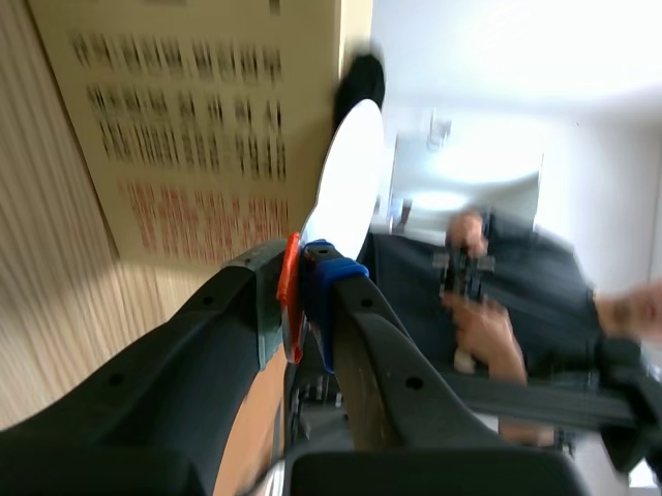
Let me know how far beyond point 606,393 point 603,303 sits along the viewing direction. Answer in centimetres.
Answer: 26.4 cm
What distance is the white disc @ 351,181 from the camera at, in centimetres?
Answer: 15.9 cm
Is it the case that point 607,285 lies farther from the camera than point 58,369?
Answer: Yep
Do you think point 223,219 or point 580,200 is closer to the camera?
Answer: Point 223,219
